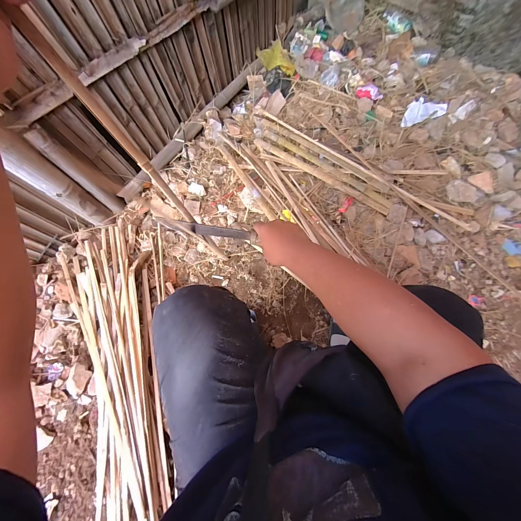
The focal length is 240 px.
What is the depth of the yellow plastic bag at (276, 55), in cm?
105.2
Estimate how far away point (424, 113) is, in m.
0.932
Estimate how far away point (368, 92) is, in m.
0.950
